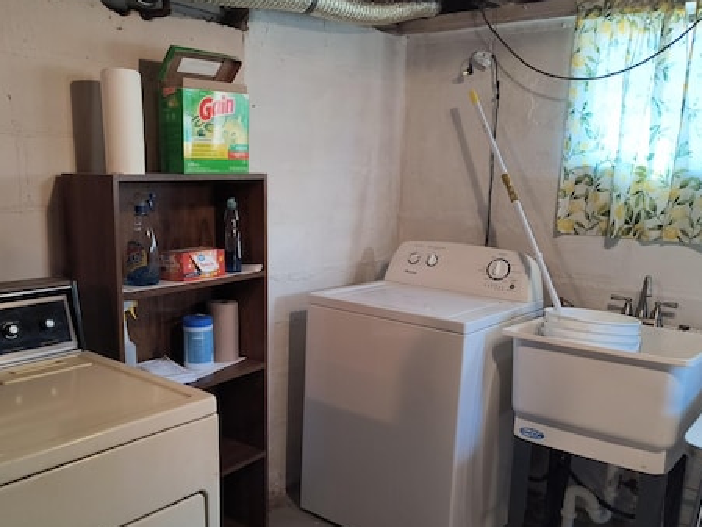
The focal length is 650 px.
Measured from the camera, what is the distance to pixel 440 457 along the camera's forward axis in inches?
84.6

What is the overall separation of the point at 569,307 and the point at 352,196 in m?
1.00

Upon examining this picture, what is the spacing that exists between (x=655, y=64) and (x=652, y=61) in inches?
0.7

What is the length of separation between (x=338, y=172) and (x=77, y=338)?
137 centimetres

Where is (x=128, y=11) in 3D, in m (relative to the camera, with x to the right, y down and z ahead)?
(-0.67, -0.75, 1.96)

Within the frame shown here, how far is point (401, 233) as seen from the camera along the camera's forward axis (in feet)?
10.2

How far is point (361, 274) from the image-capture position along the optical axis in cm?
296

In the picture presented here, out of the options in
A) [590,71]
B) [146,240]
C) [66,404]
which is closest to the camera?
[66,404]

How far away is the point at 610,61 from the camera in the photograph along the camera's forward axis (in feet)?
7.82

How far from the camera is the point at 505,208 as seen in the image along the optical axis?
9.03 ft

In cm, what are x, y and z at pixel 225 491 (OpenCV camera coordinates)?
(-46, 84, 237)

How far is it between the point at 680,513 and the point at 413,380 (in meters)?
1.16

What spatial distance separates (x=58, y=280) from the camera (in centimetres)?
176

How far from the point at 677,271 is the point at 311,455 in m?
1.50

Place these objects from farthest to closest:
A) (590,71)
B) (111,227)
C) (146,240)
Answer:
(590,71)
(146,240)
(111,227)

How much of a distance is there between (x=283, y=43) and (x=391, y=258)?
105 centimetres

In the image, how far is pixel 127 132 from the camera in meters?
1.77

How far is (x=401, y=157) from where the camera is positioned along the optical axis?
10.00 feet

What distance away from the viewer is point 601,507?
7.91ft

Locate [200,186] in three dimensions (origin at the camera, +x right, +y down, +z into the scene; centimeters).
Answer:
(-50, -26, 218)

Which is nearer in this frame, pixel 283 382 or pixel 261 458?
pixel 261 458

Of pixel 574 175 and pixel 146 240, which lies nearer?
pixel 146 240

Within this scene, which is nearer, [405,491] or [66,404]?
[66,404]
